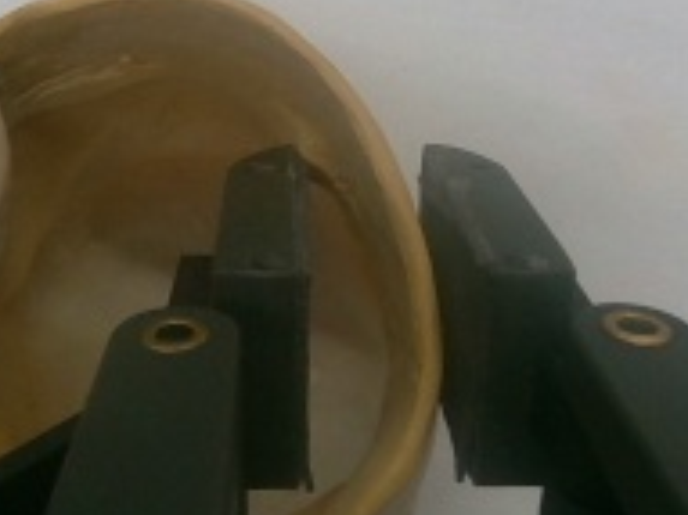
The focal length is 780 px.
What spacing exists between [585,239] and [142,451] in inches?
4.81

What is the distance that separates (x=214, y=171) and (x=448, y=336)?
2.03 inches

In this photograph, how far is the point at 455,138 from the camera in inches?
6.79

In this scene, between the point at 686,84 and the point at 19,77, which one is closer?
the point at 19,77

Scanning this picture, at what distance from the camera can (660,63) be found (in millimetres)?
178

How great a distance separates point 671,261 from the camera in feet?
0.525

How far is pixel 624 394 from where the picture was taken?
0.220ft

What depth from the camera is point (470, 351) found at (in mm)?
83

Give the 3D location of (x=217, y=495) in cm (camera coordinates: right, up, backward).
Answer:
(-0.9, -1.7, -5.7)

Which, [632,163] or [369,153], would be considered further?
[632,163]

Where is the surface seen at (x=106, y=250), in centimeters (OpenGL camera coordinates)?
(-3.9, 0.1, -12.8)

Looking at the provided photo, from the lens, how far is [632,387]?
0.223 feet

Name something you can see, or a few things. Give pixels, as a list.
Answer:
- bowl [336,167]

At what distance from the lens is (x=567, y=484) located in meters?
0.078

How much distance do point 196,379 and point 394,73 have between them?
12.5 cm

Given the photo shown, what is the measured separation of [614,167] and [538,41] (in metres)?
0.036

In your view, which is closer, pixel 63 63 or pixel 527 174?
pixel 63 63

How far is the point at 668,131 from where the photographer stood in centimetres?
17.2
